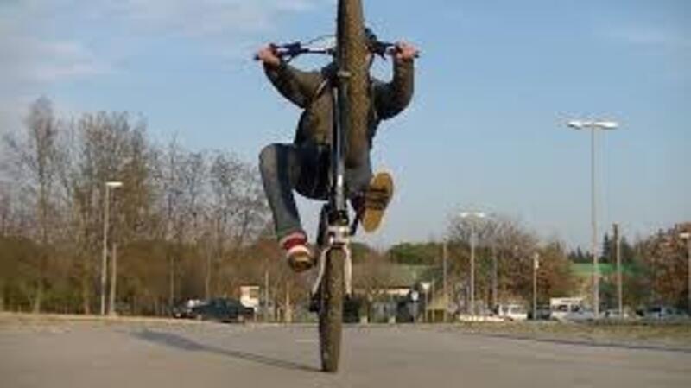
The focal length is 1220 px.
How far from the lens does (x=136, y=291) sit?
2734 inches

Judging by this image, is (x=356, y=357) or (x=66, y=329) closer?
(x=356, y=357)

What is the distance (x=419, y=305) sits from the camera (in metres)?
75.8

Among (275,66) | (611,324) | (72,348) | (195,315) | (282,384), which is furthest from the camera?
(195,315)

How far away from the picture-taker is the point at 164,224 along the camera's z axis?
68.9 meters

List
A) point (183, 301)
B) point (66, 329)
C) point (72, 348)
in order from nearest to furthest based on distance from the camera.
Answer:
point (72, 348) → point (66, 329) → point (183, 301)

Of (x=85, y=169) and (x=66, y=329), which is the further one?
(x=85, y=169)

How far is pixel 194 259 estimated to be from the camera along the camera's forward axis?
238 ft

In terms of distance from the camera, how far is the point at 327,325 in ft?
32.0

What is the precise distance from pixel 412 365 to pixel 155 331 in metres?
8.50

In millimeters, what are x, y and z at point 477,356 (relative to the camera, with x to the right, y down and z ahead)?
(1234, 1522, 11445)

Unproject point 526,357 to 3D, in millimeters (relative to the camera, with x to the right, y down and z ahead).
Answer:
(1720, 1552, 11609)

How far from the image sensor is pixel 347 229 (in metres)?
9.77

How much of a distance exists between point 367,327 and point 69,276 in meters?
42.6

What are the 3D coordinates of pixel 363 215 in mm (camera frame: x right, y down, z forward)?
(147, 179, 10117)

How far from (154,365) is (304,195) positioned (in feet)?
6.19

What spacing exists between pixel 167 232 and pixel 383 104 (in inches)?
2395

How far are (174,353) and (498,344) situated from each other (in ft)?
16.3

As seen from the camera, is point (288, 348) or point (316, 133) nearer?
point (316, 133)

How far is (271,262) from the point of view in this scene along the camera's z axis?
235 feet

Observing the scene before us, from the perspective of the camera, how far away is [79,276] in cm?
6506

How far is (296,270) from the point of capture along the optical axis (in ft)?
31.8

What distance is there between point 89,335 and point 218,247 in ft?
187
